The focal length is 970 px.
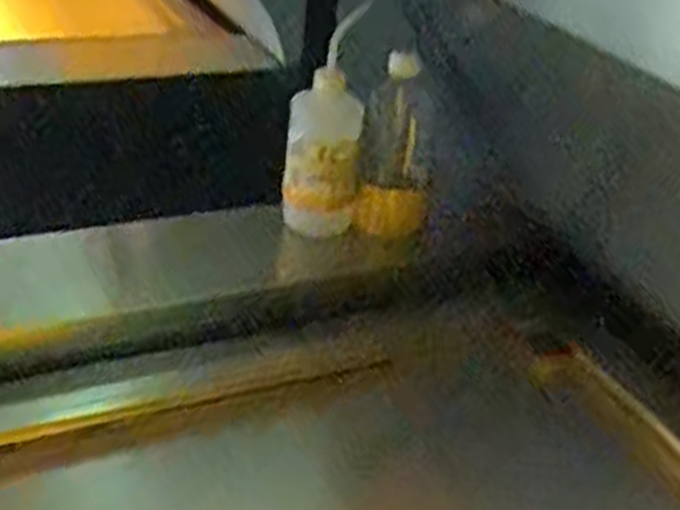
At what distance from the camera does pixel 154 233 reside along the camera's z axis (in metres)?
1.047

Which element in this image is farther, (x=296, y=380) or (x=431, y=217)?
(x=431, y=217)

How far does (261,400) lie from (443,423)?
18.1cm

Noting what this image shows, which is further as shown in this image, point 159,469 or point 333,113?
point 333,113

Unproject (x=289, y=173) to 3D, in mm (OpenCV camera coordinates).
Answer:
(-53, -86, 1030)

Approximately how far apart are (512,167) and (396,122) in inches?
5.08

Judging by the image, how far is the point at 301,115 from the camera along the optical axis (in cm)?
102.4

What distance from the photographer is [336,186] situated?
1038 millimetres

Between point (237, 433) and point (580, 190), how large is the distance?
425mm

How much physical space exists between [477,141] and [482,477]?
33.8 cm

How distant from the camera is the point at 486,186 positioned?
1.005 metres

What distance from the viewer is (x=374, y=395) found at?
93.3 cm

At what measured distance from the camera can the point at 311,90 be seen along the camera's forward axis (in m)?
1.018

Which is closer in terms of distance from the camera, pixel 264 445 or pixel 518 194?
pixel 264 445

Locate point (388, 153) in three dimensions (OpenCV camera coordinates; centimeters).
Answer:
(5.2, -10.8, 103.0)

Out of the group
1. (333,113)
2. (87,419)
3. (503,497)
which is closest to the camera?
(87,419)

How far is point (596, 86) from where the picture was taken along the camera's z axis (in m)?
0.955

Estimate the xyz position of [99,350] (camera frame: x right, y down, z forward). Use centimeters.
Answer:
(-21.3, 8.4, 86.7)

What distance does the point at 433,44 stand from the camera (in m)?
0.987

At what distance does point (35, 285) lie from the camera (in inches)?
39.61

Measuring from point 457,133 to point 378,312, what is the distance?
0.203 metres

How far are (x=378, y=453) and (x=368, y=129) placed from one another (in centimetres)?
33.1

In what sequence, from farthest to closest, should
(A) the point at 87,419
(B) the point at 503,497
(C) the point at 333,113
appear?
(C) the point at 333,113 > (B) the point at 503,497 > (A) the point at 87,419
